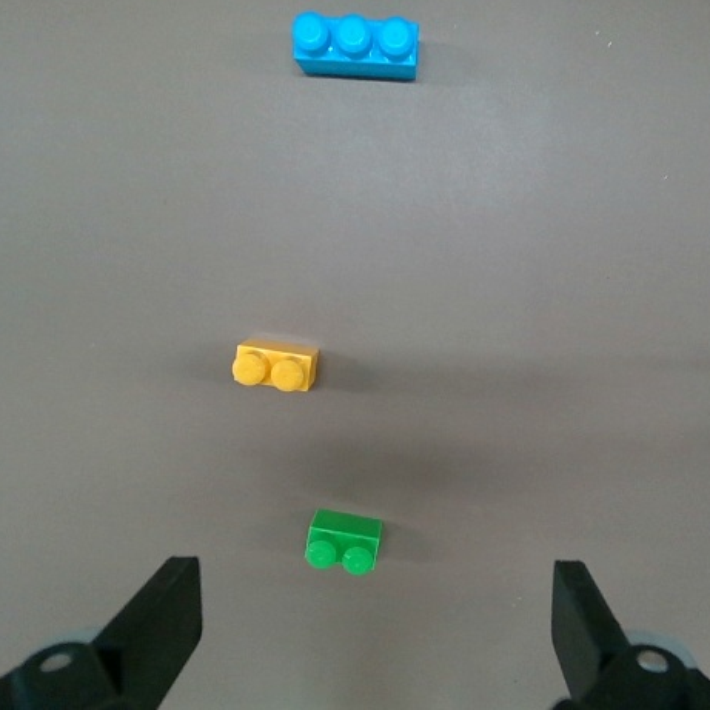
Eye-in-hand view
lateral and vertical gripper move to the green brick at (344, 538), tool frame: left 5.5 cm, then down 13.8 cm
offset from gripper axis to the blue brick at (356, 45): left 3.5 cm, then up 26.0 cm
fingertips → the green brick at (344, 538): 38.1 cm
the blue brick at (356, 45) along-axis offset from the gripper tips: 29.8 cm
